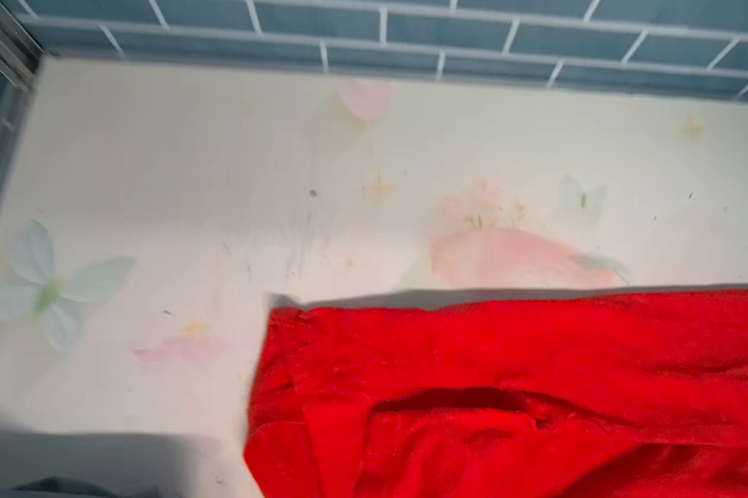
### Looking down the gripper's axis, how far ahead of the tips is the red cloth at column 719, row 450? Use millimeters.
165

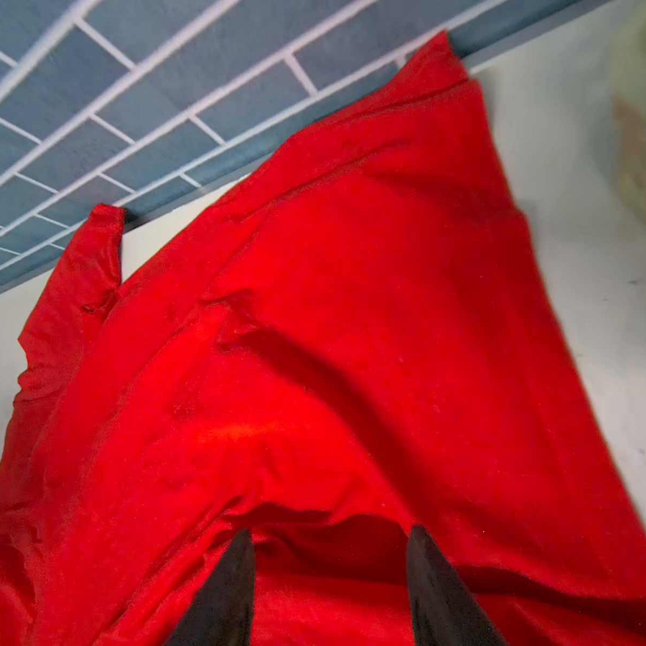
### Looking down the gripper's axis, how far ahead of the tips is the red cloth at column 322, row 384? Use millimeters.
131

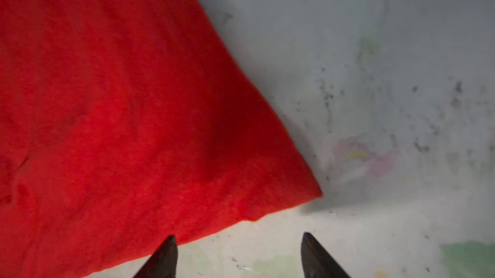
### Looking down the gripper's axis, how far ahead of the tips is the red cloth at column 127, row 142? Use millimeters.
47

